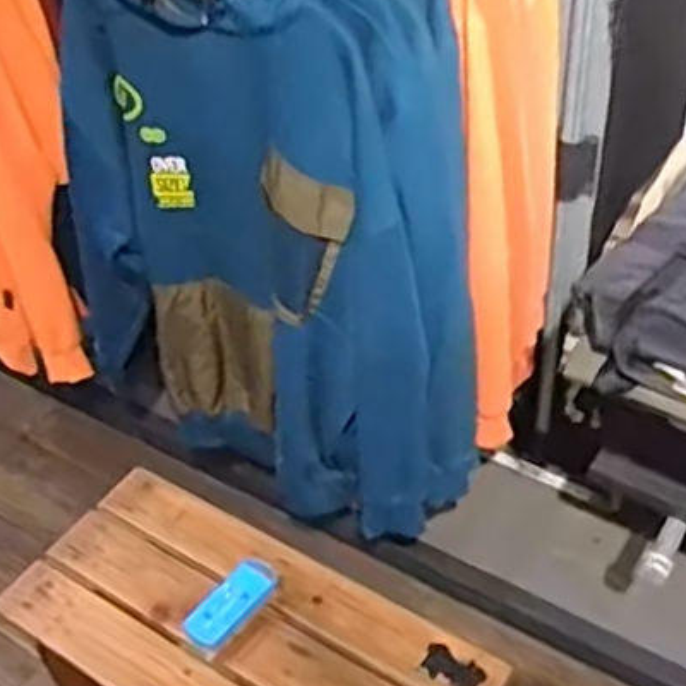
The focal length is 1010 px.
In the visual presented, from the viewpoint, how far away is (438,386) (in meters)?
1.34

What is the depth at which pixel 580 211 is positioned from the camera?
148.0 centimetres

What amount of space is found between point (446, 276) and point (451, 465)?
0.30 m

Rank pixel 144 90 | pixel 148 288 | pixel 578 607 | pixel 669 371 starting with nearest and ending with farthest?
pixel 669 371, pixel 144 90, pixel 148 288, pixel 578 607

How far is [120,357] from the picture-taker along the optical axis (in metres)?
1.47

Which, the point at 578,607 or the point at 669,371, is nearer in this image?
the point at 669,371

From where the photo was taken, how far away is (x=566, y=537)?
1780mm

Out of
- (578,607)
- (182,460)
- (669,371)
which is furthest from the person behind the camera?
(182,460)

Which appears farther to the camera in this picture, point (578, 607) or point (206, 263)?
point (578, 607)

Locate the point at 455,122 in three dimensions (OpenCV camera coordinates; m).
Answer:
(0.130, -0.253, 1.185)

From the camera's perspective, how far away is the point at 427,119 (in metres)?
1.14

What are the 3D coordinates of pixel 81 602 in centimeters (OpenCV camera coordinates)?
(-32.2, 32.0, 123.1)

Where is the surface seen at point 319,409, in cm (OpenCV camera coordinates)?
(-3.0, 8.6, 130.1)

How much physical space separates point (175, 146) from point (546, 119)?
0.49 meters

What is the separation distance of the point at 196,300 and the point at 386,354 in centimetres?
27.7

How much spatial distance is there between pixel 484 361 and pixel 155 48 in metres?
0.59

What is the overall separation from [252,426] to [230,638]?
409mm

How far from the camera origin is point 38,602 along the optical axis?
123.4cm

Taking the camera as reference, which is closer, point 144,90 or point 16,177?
point 144,90

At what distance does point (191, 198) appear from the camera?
126.4 cm

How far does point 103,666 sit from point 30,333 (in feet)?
1.97

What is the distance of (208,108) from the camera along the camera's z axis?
46.38 inches

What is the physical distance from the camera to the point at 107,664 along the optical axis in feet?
3.89
